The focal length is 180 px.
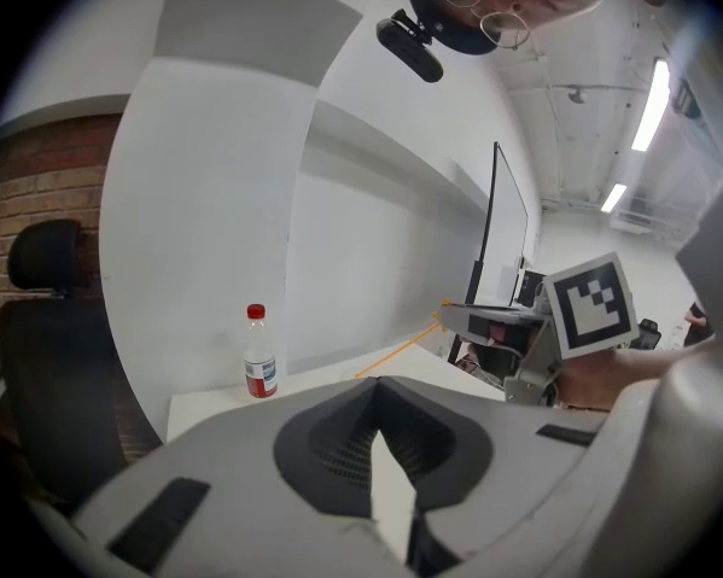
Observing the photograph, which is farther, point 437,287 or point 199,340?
point 437,287

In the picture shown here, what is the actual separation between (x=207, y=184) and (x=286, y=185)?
0.497 feet

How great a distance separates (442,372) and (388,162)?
80.3cm

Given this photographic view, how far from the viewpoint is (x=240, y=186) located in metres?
0.28

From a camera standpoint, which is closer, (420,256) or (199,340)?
(199,340)

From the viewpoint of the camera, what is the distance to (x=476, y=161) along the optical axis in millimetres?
751

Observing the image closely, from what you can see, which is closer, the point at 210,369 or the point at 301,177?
the point at 210,369

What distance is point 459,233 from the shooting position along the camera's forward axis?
1.08m

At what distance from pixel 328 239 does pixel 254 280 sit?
0.33 m

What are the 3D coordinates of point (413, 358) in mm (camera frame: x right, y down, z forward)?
(174, 237, 578)

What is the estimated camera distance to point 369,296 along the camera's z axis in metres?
0.78

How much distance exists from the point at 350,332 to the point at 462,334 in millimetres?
624

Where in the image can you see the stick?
[396, 352]

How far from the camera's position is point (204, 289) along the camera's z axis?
11.29 inches

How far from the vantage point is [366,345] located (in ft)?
2.79

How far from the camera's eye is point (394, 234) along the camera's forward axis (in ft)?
2.53

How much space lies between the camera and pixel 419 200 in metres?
0.81

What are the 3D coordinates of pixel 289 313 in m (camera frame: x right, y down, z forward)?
(-0.247, 0.083, 0.594)
